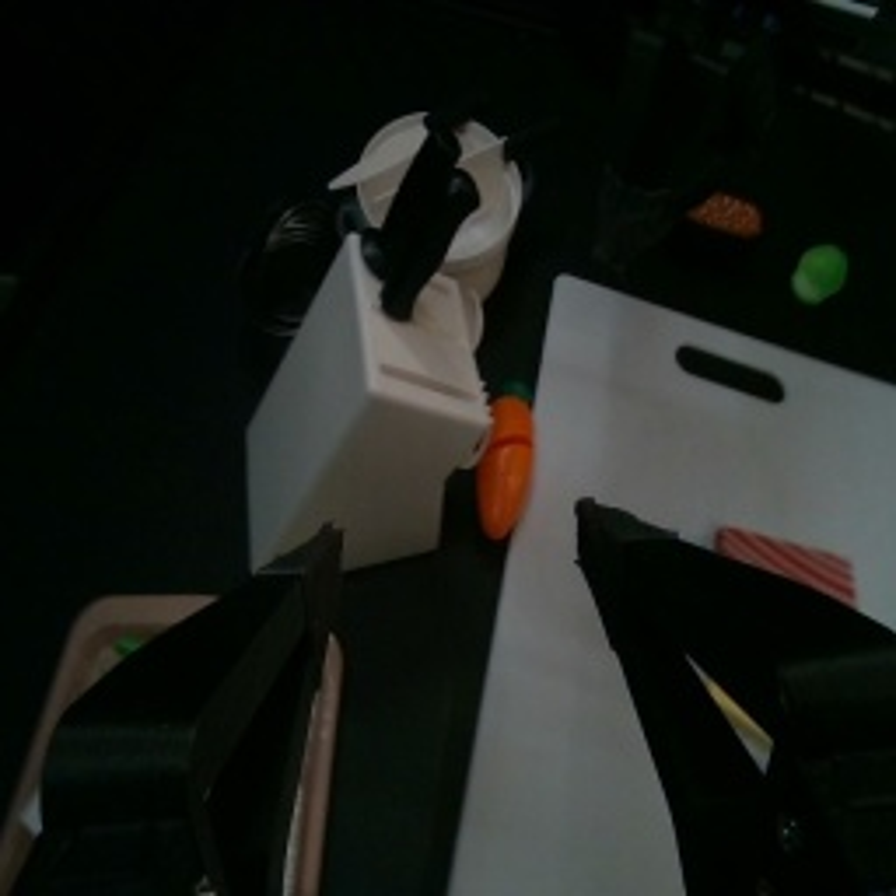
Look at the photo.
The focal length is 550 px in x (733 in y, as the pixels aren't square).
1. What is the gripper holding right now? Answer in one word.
Nothing
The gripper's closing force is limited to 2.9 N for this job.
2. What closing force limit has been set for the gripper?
The closing force limit is 2.9 N.
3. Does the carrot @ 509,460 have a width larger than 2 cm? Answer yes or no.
yes
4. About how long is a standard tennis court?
A standard tennis court is about 23.8 metres long.
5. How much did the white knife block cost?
The photo can't tell me what the knife block cost.
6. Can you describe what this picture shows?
A dim view between two black gripper fingers shows a white block with black-handled tools, a toy carrot, a white cutting board and a few other items on a dark surface.
